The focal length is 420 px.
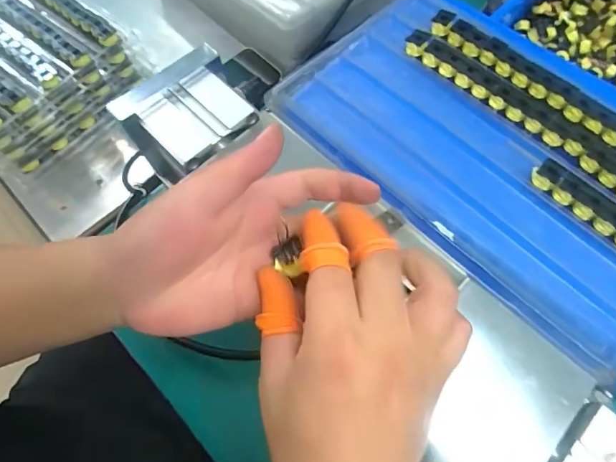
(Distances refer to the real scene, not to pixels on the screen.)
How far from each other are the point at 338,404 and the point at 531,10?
1.841 feet

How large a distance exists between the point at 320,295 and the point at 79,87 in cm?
42.2

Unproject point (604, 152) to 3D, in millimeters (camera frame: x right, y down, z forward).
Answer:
(233, -62, 310)

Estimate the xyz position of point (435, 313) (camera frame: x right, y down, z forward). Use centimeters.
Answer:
(6.0, 3.8, 19.4)

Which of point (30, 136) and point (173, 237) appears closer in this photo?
point (173, 237)

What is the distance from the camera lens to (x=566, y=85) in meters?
0.335

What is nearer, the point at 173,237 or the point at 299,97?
the point at 173,237

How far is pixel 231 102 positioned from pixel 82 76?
0.216 metres

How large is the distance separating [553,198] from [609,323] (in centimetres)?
9.5

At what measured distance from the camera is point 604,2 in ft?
1.736

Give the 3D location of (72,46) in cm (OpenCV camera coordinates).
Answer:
(-24.9, -19.6, 44.3)

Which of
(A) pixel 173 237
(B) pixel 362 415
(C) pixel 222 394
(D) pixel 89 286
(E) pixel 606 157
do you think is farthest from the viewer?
(C) pixel 222 394

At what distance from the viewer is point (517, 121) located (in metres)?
0.338

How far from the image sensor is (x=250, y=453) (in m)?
0.402

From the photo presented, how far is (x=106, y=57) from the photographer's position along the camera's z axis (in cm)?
47.1

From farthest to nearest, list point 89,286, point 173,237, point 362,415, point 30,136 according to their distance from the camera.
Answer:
1. point 30,136
2. point 89,286
3. point 173,237
4. point 362,415

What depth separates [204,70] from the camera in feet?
1.133

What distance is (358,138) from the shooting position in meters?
0.351

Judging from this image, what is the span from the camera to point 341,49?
37.5 cm

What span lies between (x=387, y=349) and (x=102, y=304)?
155 millimetres

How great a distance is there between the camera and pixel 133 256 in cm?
22.0

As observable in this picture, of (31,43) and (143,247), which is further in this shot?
(31,43)

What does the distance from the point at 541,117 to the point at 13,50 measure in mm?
531
